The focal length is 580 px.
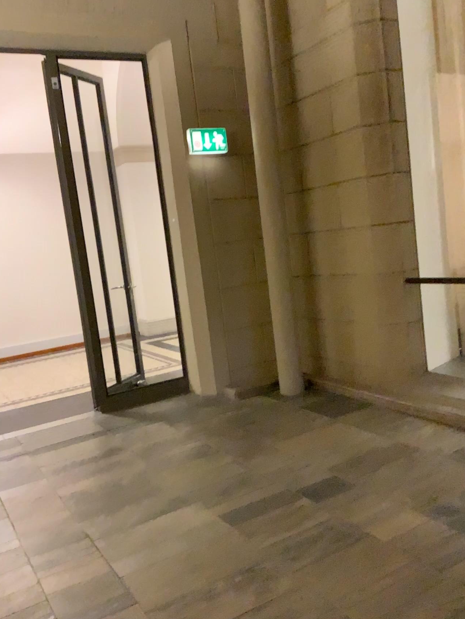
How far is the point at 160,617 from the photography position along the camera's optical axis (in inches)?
87.6

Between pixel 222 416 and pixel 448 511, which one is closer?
pixel 448 511

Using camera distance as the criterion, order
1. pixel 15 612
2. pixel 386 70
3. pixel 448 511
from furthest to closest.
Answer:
pixel 386 70, pixel 448 511, pixel 15 612

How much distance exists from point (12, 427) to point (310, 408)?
2.43 meters

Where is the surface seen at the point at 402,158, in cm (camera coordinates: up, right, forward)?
(119, 134, 457)

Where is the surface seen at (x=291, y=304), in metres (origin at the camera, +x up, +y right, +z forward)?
(0.04, 0.50, 5.00)

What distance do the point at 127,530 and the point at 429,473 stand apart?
1648 millimetres

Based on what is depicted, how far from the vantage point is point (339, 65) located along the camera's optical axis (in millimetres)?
4582

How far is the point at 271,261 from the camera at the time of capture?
16.1ft

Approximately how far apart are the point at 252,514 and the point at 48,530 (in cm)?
107

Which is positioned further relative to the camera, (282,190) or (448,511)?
(282,190)

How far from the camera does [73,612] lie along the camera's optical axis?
233cm

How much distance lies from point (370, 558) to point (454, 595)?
39 cm

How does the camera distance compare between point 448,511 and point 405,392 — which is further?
point 405,392

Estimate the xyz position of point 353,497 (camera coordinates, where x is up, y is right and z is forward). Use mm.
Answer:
(-979, 627, 3044)

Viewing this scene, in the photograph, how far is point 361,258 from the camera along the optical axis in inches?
190

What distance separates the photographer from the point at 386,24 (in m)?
4.43

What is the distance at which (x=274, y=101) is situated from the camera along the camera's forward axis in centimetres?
480

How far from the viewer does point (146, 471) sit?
3.68m

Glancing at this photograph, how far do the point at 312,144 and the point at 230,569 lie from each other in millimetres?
3499

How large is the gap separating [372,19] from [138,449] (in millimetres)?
3670

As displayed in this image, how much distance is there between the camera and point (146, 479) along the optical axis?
140 inches

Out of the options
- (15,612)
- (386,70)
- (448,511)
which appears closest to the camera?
(15,612)
